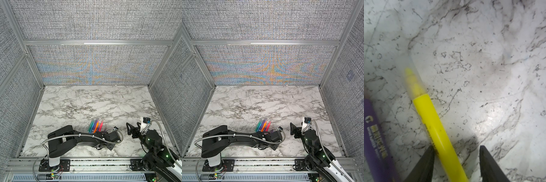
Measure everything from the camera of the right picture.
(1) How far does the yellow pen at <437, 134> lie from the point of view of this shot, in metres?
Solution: It's roughly 0.087 metres from the lens.
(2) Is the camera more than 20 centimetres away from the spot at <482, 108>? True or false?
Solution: false
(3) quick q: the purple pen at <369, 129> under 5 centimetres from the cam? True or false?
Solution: false
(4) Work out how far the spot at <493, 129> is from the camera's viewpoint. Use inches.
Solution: I'd say 4.1 inches.
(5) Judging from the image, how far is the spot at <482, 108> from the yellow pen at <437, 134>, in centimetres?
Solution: The distance is about 5.0 centimetres.
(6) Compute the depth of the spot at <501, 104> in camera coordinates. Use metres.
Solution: That's 0.106 metres.
